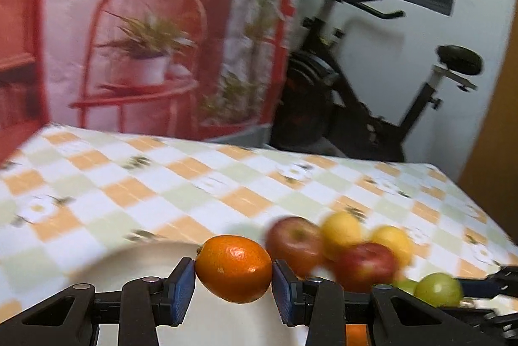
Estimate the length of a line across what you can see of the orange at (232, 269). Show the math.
Real size: about 3.2 cm
Opposite edges: (223, 299), (244, 237)
Size in pixels = sqrt((244 - 223)^2 + (299 - 237)^2) = 65 px
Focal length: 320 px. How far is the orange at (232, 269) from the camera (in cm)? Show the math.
Distance from the camera = focal length * real size / size in pixels = 320 * 3.2 / 65 = 15.8 cm
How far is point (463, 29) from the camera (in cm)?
100.7
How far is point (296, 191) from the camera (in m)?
0.47
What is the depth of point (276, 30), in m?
1.19
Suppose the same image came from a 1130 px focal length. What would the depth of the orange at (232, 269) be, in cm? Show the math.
Distance from the camera = focal length * real size / size in pixels = 1130 * 3.2 / 65 = 55.6 cm
